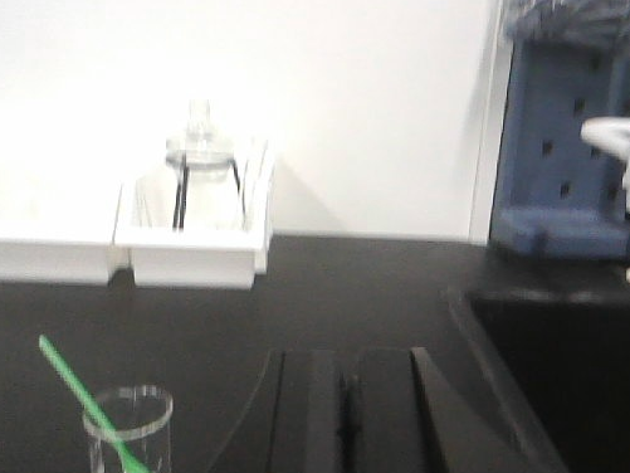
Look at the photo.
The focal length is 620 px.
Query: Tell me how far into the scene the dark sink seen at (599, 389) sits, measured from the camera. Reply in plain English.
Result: The camera sees the dark sink seen at (599, 389) at a depth of 73.2 cm.
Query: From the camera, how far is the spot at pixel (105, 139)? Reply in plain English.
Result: As far as I can tell, the spot at pixel (105, 139) is 86.4 cm from the camera.
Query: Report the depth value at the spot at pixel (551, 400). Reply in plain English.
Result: The camera sees the spot at pixel (551, 400) at a depth of 73.4 cm.
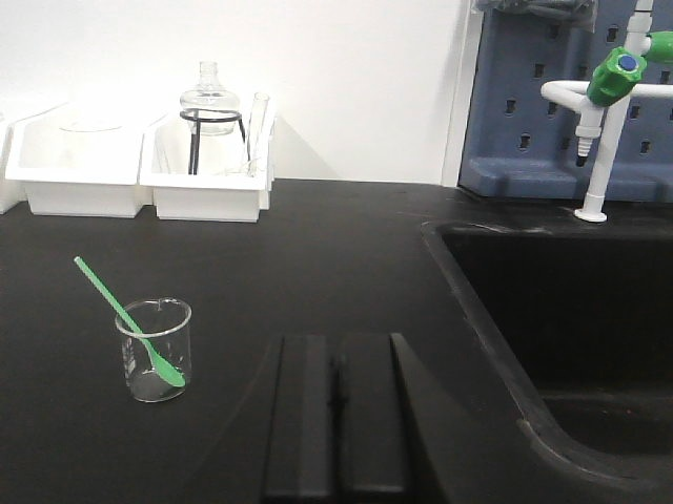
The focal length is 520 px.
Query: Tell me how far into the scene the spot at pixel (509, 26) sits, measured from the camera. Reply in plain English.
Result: The camera sees the spot at pixel (509, 26) at a depth of 77.7 cm.
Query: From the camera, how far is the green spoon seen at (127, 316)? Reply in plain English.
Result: As far as I can tell, the green spoon seen at (127, 316) is 36.4 cm from the camera.
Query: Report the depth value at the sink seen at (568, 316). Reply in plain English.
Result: The camera sees the sink seen at (568, 316) at a depth of 75.9 cm.
